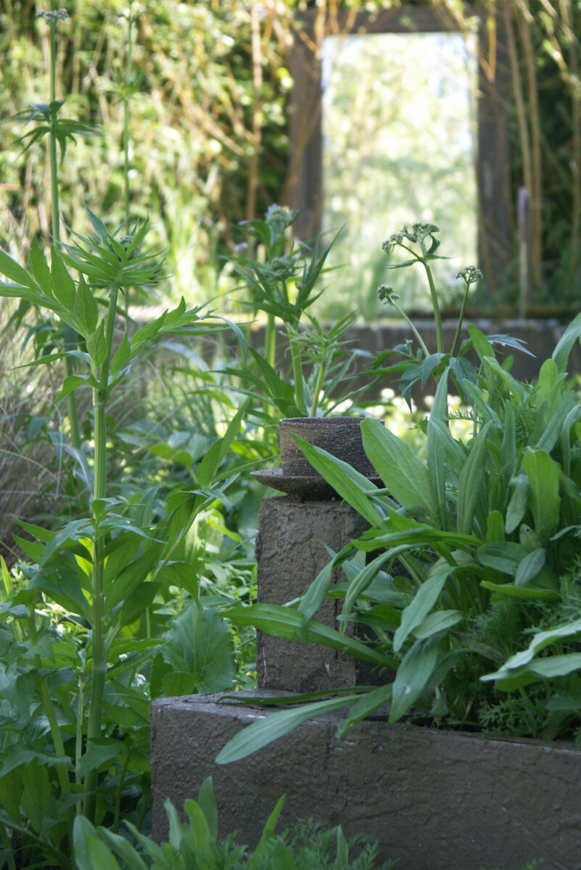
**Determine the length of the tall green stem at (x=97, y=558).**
76 cm

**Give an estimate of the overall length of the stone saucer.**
19 cm

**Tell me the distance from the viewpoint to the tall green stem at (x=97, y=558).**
187 cm

